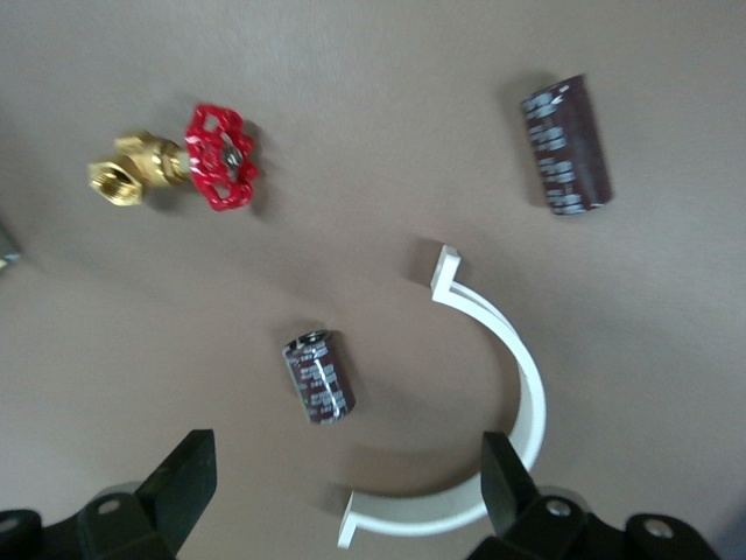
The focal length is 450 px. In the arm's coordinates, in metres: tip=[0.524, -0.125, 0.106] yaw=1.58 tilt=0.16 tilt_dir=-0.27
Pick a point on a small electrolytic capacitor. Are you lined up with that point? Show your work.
Small electrolytic capacitor: at (317, 377)
Where the gripper would land: (367, 343)
Error right in the picture ≈ -0.026 m
Error up in the picture ≈ -0.011 m
Picture right, in the arm's axes = (cos(yaw), sin(yaw)) = (cos(1.58), sin(1.58)) = (-0.009, 1.000)
Picture up, in the arm's axes = (-sin(yaw), cos(yaw)) = (-1.000, -0.009)
Move = error right × picture right + error up × picture up = -0.026 × (-0.009, 1.000) + (-0.011) × (-1.000, -0.009) = (0.011, -0.026) m
Target = tip + move = (0.524, -0.125) + (0.011, -0.026) = (0.535, -0.151) m
Distance to move = √(0.011² + (-0.026)²) = 0.028 m
Lined up (within 0.02 m)? 0.028 ≥ 0.02, so no
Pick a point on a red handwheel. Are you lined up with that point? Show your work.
Red handwheel: at (203, 156)
Where the gripper would land: (367, 343)
Error right in the picture ≈ -0.068 m
Error up in the picture ≈ 0.109 m
Picture right, in the arm's axes = (cos(yaw), sin(yaw)) = (cos(1.58), sin(1.58)) = (-0.009, 1.000)
Picture up, in the arm's axes = (-sin(yaw), cos(yaw)) = (-1.000, -0.009)
Move = error right × picture right + error up × picture up = -0.068 × (-0.009, 1.000) + 0.109 × (-1.000, -0.009) = (-0.108, -0.069) m
Target = tip + move = (0.524, -0.125) + (-0.108, -0.069) = (0.416, -0.194) m
Distance to move = √((-0.108)² + (-0.069)²) = 0.128 m
Lined up (within 0.02 m)? 0.128 ≥ 0.02, so no
